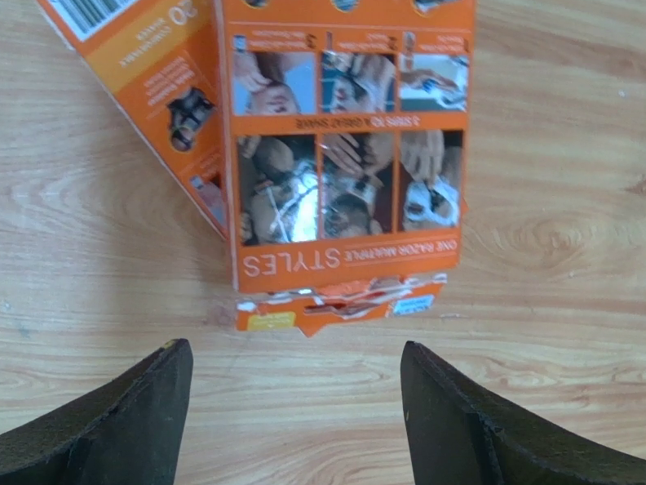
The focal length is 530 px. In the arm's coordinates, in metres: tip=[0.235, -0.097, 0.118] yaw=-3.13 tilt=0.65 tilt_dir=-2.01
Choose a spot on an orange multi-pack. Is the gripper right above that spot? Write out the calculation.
Orange multi-pack: at (347, 56)
Spot straight below the gripper: (250, 291)
Error right in the picture ≈ 0.038 m
Error up in the picture ≈ 0.085 m
Picture right, in the arm's axes = (cos(yaw), sin(yaw)) = (cos(-3.13), sin(-3.13)) = (-1.000, -0.012)
Picture up, in the arm's axes = (-sin(yaw), cos(yaw)) = (0.012, -1.000)
Move = error right × picture right + error up × picture up = 0.038 × (-1.000, -0.012) + 0.085 × (0.012, -1.000) = (-0.037, -0.085) m
Goal = tip + move = (0.235, -0.097) + (-0.037, -0.085) = (0.198, -0.182) m
Distance to move = √((-0.037)² + (-0.085)²) = 0.093 m
Lined up (within 0.02 m)? 0.093 ≥ 0.02, so no
